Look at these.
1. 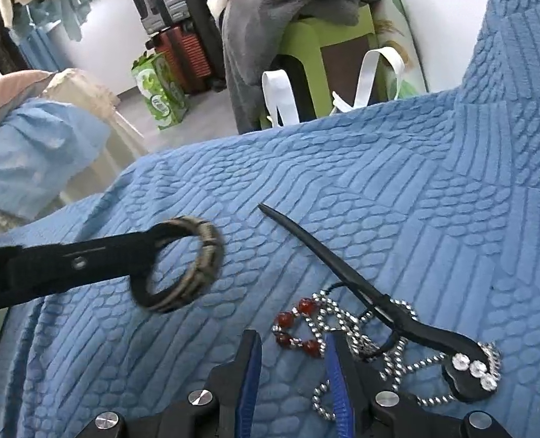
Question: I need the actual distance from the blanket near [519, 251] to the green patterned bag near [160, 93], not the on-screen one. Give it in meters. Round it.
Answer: 1.44 metres

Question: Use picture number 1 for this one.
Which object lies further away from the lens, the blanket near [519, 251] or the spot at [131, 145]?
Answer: the spot at [131, 145]

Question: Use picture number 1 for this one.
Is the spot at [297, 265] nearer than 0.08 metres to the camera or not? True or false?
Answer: false

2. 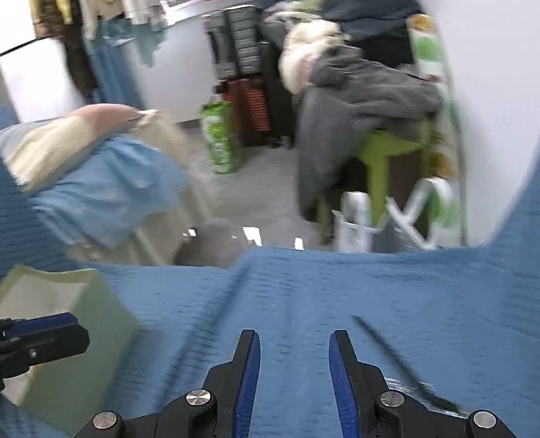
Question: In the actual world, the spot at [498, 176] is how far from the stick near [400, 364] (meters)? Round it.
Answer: 0.48 metres

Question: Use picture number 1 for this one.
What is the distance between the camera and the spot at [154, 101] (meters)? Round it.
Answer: 1.30 metres

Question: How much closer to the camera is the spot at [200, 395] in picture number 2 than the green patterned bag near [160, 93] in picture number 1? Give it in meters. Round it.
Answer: 1.20 metres

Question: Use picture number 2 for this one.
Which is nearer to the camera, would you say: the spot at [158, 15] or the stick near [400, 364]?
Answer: the stick near [400, 364]

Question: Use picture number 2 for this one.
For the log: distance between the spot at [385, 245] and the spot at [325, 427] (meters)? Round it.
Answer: 0.49 metres

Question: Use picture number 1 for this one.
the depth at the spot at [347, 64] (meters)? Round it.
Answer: 0.59 metres

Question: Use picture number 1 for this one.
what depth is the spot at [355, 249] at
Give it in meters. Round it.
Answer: 0.17 metres

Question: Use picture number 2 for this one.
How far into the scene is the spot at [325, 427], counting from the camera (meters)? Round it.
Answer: 0.23 metres

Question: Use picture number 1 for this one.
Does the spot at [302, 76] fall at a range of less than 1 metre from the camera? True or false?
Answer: true

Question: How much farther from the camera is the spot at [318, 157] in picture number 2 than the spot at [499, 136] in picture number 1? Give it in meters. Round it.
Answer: 0.58 metres

